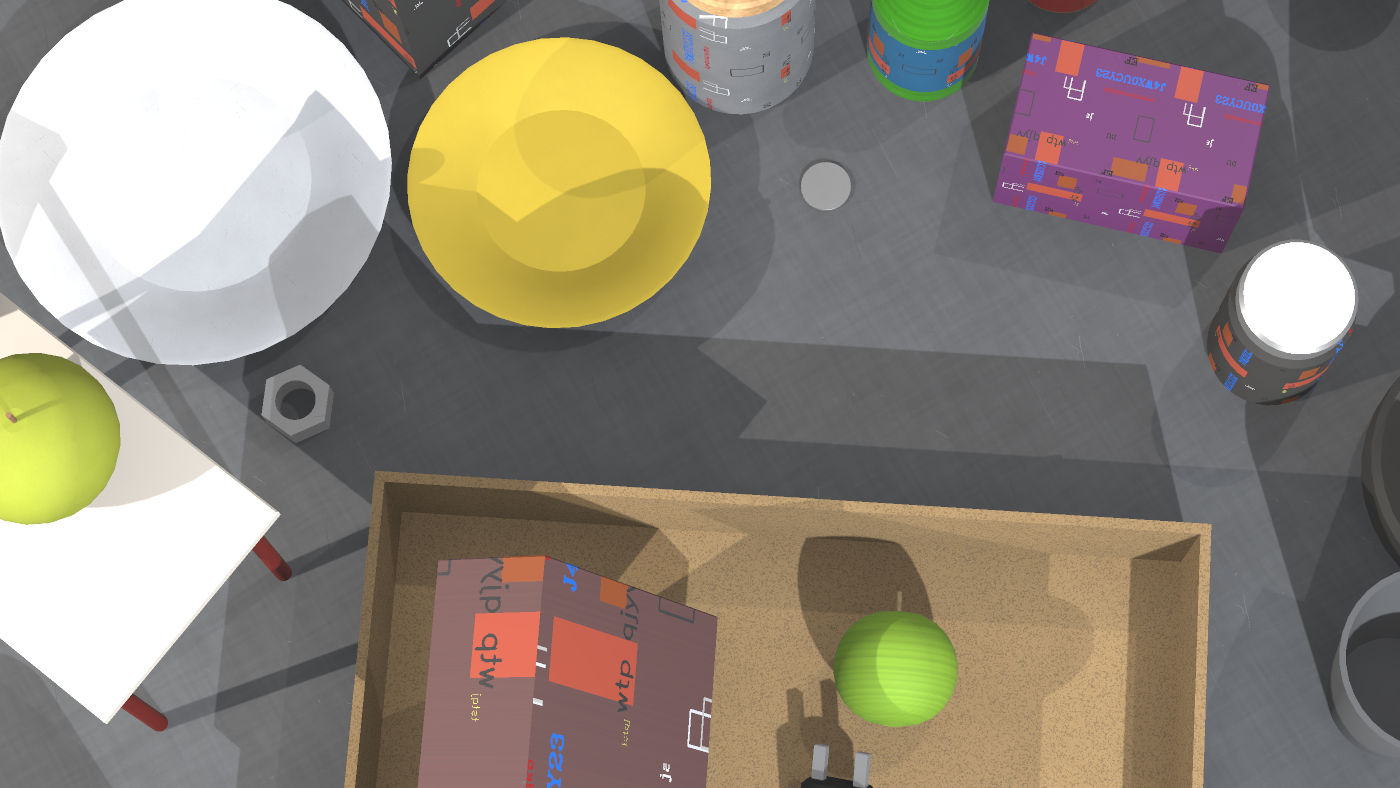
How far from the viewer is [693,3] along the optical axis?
4.812 feet

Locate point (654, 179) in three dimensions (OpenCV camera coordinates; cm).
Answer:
(-2.3, -11.0, 158.7)

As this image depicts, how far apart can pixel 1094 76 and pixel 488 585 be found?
0.398 m

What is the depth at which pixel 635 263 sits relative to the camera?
157.2 cm

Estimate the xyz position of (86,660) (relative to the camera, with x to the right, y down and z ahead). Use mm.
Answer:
(-271, 118, 1367)

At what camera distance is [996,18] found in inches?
63.39

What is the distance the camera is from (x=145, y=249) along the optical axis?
1.587 meters

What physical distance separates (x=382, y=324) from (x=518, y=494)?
0.143 meters

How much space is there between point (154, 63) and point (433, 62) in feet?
0.476

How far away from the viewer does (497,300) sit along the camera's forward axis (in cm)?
156.2

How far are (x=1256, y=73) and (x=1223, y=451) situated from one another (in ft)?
0.663

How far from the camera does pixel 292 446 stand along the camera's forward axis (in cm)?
156.4

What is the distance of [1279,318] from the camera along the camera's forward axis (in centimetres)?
146.4

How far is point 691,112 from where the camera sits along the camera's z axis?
5.188ft
